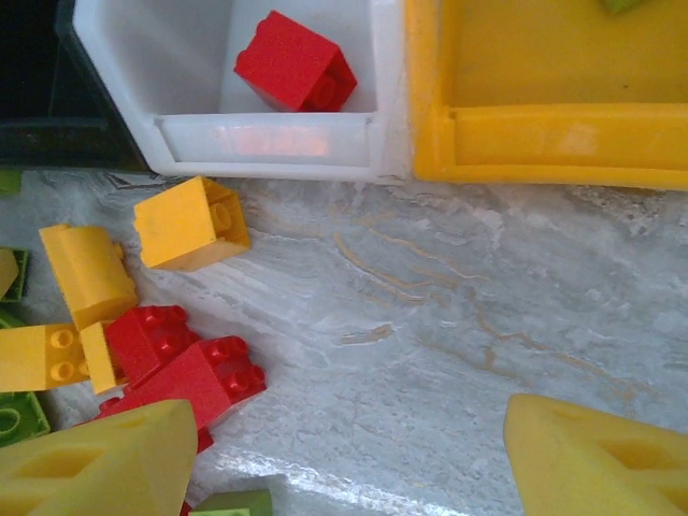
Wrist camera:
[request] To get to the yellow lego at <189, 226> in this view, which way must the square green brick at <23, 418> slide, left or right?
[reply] Right
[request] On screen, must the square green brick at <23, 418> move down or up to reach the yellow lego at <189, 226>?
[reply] Up
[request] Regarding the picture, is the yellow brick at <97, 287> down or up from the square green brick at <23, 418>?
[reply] Up
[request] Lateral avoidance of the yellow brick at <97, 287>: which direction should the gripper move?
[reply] Right
